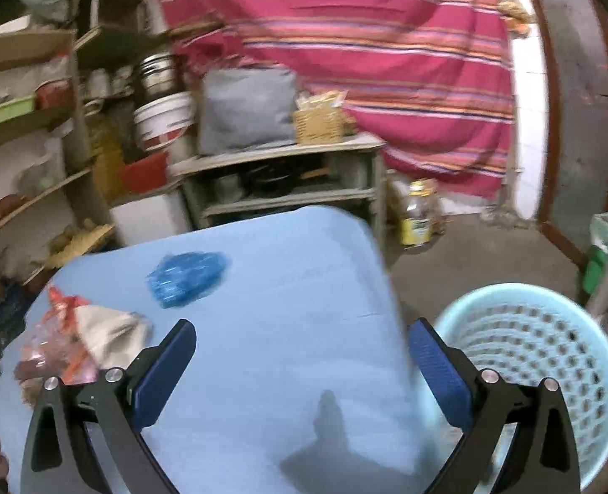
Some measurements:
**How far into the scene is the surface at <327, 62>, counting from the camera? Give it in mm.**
roughly 981 mm

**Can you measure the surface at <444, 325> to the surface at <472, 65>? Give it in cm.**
roughly 146.1 cm

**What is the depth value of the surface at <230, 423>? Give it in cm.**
roughly 17.3 cm

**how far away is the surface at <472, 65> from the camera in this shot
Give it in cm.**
roughly 89.2 cm

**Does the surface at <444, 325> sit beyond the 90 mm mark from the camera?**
yes

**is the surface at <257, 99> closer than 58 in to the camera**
yes

